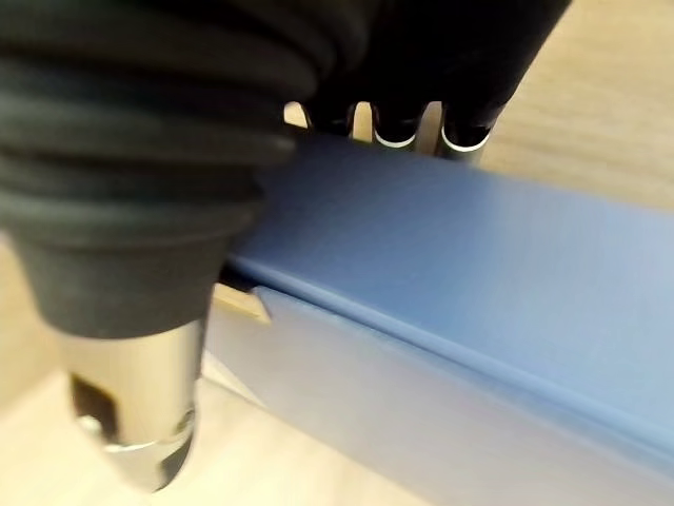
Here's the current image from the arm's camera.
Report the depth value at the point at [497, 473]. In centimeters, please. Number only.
8.3
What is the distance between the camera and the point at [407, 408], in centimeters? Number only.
8.0
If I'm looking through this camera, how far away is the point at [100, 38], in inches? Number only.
1.7
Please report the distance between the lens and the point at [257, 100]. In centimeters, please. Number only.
4.8
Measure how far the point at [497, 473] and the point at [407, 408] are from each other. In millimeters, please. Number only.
29
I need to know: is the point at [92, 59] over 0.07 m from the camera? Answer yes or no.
No
